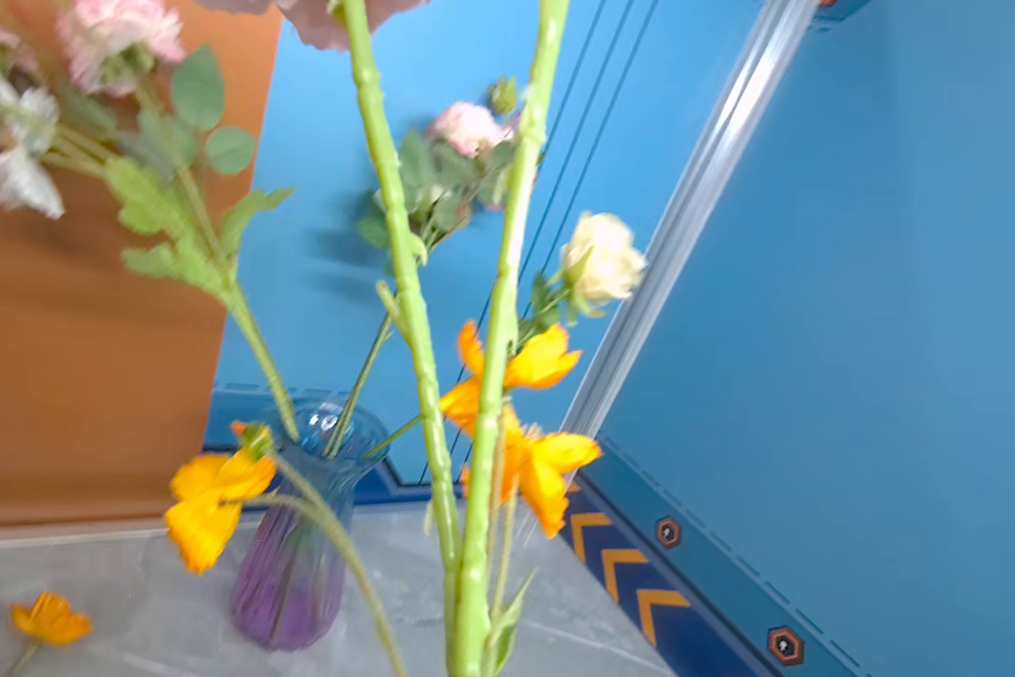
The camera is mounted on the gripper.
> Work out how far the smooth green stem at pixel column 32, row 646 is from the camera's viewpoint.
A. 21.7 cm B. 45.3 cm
B.
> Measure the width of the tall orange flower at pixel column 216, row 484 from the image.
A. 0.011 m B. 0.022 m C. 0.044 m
C.
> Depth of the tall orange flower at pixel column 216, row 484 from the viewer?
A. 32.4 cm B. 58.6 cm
A.
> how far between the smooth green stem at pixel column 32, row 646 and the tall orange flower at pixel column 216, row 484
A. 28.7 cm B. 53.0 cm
A.
